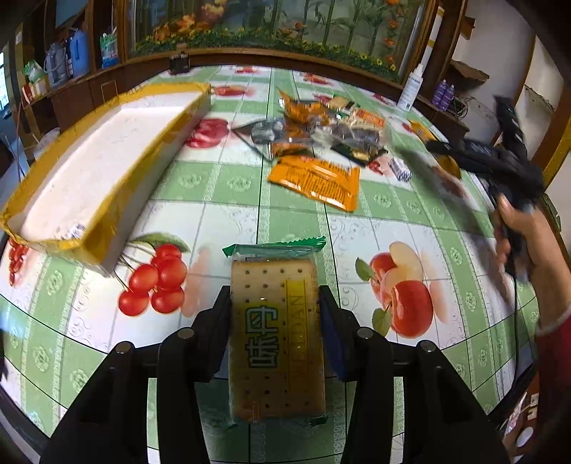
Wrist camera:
- With the camera at the origin and axes x right, y down, z forward, what are the coordinates of the orange snack packet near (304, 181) in centimeters?
= (2.8, -5.1, 20.4)
- Identify the white bottle and give its position relative to the camera as x, y, z in centimeters, using the axes x right, y down, z forward.
= (40.4, -41.8, 46.7)
